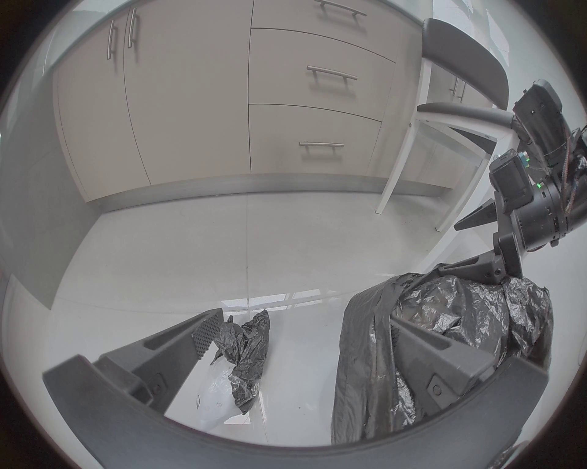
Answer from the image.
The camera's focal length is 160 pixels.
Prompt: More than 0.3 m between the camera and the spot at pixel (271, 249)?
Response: yes

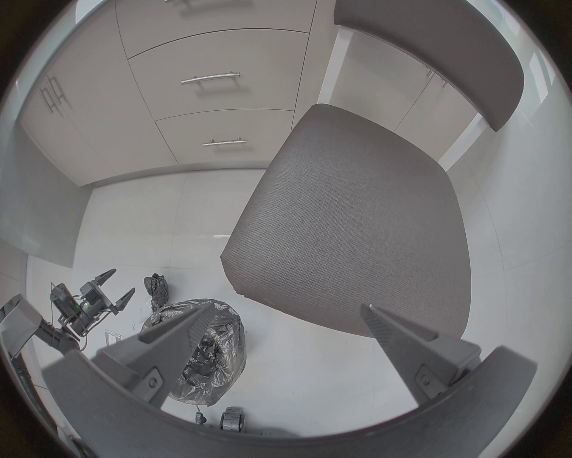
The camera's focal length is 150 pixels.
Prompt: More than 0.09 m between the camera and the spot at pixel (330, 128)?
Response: yes

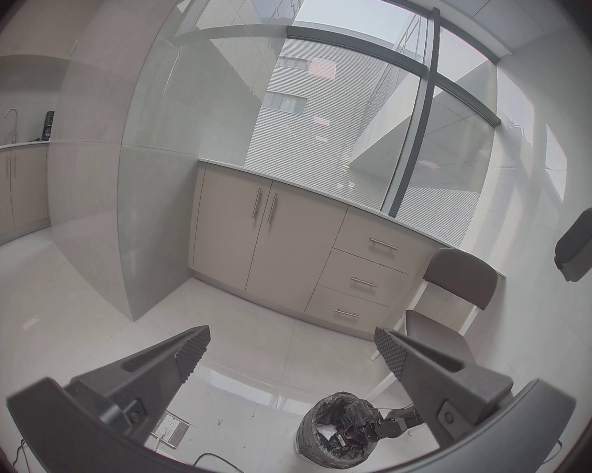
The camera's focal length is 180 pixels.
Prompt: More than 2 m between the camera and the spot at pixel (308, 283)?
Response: no

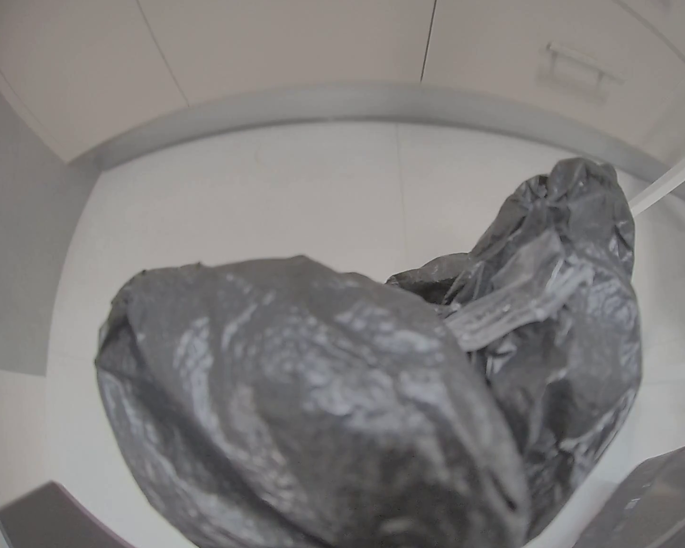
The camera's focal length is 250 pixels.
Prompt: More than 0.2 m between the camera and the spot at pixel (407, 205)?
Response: yes

